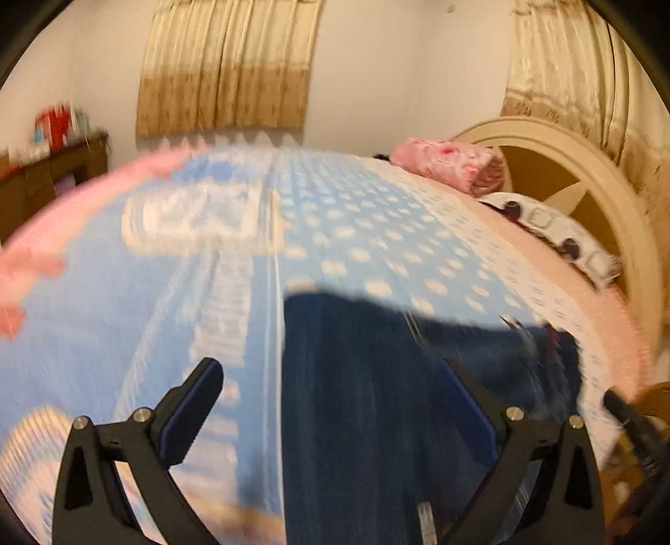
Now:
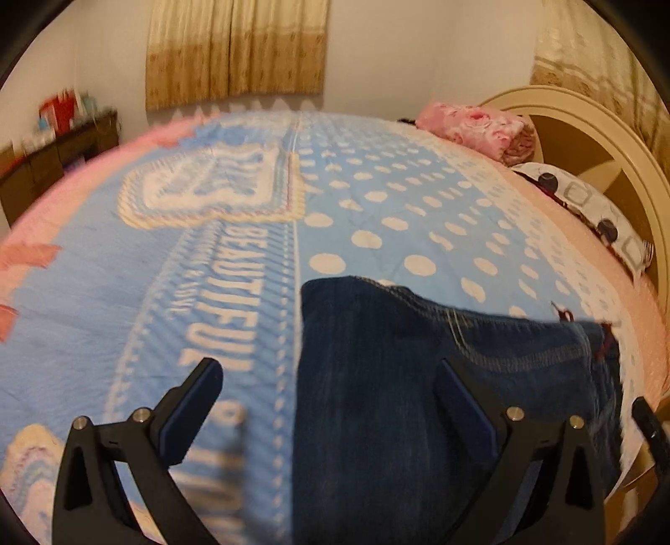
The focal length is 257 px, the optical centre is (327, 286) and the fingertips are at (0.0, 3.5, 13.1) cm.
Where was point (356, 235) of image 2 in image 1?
[326, 265]
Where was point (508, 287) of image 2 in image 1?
[456, 303]
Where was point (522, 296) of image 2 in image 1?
[468, 310]
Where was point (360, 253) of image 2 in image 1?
[329, 280]
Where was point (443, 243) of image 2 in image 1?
[399, 270]
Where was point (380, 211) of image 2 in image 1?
[347, 245]
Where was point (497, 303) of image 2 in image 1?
[444, 315]
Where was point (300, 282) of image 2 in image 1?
[280, 302]
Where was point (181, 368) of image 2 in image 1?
[183, 375]
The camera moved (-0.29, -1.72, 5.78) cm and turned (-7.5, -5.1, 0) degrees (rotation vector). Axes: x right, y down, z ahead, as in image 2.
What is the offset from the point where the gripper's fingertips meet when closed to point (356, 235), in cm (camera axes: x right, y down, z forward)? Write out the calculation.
Same point in image 1: (326, 265)
Lens distortion: small
With the camera's turn undone = (326, 265) rotated by (7.5, 5.1, 0) degrees = (349, 230)
Disparity in x = 349 - 356 = -7 px, too small to triangulate
Estimated depth ≈ 26.6 cm
Right of the camera = (x - centre x) × depth / focal length = (356 - 327) × 26.6 / 257 = 3.0 cm
Down from the camera = (y - centre y) × depth / focal length = (235 - 286) × 26.6 / 257 = -5.3 cm
Offset = (right, down, depth) - fingertips = (3.0, -5.3, 26.6) - (0.0, 3.5, 13.1) = (3.0, -8.8, 13.5) cm
Would closing now pinch that exact spot? no
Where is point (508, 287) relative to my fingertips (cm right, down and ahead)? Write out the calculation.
Same point in image 1: (456, 303)
Lens distortion: too large to triangulate
Estimated depth ≈ 22.4 cm
Right of the camera ≈ 19.3 cm
Down from the camera ≈ 0.1 cm
Offset = (right, down, depth) - fingertips = (19.3, 0.1, 22.4) - (0.0, 3.5, 13.1) = (19.3, -3.4, 9.3) cm
Would closing now pinch that exact spot? no
